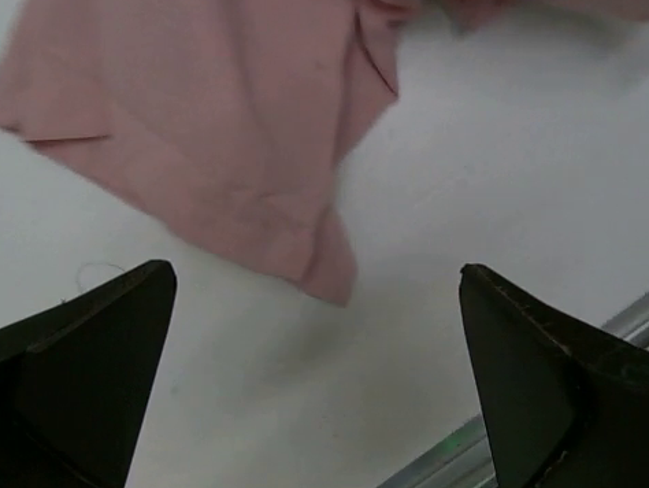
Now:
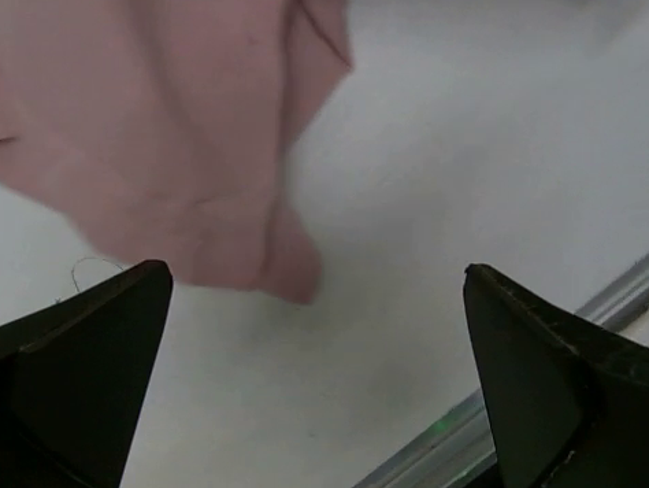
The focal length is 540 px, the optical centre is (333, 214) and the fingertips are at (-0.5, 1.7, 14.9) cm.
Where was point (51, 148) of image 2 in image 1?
[140, 143]
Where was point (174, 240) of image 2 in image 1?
[240, 228]
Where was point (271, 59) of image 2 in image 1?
[333, 83]
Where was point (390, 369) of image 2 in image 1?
[411, 380]
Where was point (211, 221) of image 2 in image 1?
[273, 214]
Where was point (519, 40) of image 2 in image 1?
[546, 85]
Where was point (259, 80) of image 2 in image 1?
[322, 99]
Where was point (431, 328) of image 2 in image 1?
[451, 342]
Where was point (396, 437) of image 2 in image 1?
[410, 452]
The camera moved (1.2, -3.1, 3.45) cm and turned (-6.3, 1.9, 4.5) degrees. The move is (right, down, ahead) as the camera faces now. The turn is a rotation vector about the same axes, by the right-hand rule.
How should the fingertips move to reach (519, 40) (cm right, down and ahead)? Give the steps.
Match in image 1: (546, 85)
Lens distortion: small
Corrected for the turn = (546, 85) rotated by (6.3, -1.9, -4.5) degrees = (519, 6)
Parallax in y = 6 - 40 = -34 px
Pixels from centre = 6 - 214 = -208 px
Depth = (focal length * move down - pixels from centre * move ahead) / parallax = (540 * (-3.1) - (-208) * 3.45) / (-34) = (-1674 - (-717.6)) / (-34) = -956.4 / (-34) = 28.1 cm
Right of the camera: about 9.8 cm
Down from the camera: about -9.1 cm
Offset = (right, down, depth) - fingertips = (9.8, -9.1, 28.1) - (-0.5, 1.7, 14.9) = (10.3, -10.8, 13.2) cm
Would closing now pinch that exact spot? no
